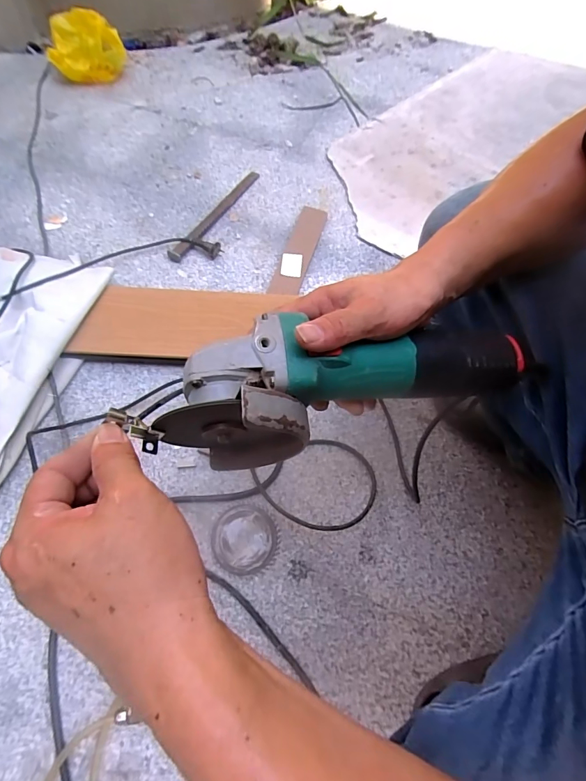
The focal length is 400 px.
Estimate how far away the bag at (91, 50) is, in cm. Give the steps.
Edge pixels: (45, 53), (126, 53)
True size ≈ 23.0 cm
Apparent size = 126 - 45 = 81 px
Depth = focal length × true size / apparent size = 400 × 23.0 / 81 = 113.6 cm
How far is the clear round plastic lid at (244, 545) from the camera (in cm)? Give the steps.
Edge pixels: (244, 504), (244, 576)
True size ≈ 10.6 cm
Apparent size = 576 - 504 = 72 px
Depth = focal length × true size / apparent size = 400 × 10.6 / 72 = 58.9 cm
